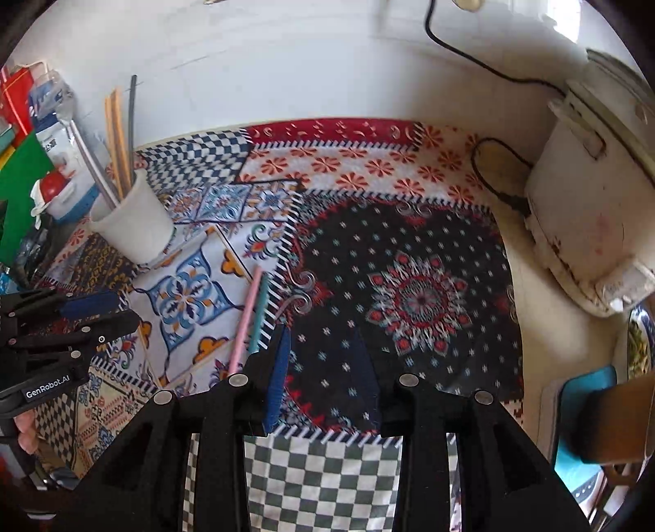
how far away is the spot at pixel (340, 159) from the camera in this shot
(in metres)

0.325

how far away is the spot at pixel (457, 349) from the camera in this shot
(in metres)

0.197

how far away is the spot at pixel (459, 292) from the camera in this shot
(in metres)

0.223

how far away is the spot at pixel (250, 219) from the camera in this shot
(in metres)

0.287

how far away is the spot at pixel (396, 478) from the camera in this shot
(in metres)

0.148

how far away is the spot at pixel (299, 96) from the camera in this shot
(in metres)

0.286

